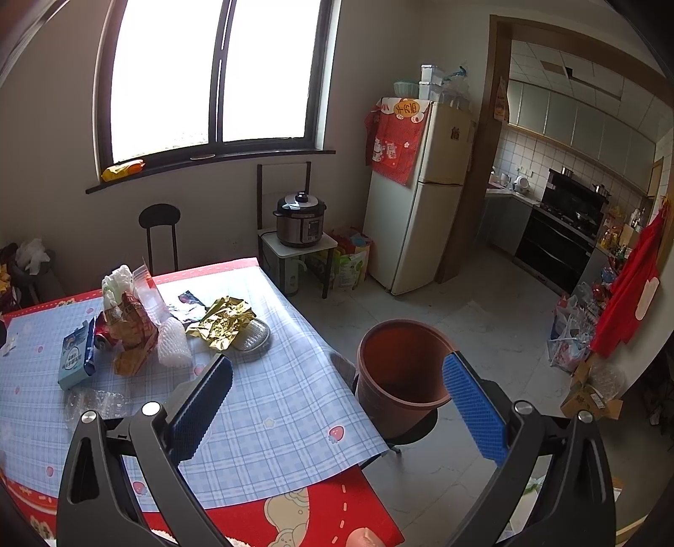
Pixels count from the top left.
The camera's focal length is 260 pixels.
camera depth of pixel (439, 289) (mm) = 2022
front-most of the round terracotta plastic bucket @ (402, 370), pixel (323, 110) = round terracotta plastic bucket @ (402, 370)
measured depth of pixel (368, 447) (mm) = 326
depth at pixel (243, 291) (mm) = 642
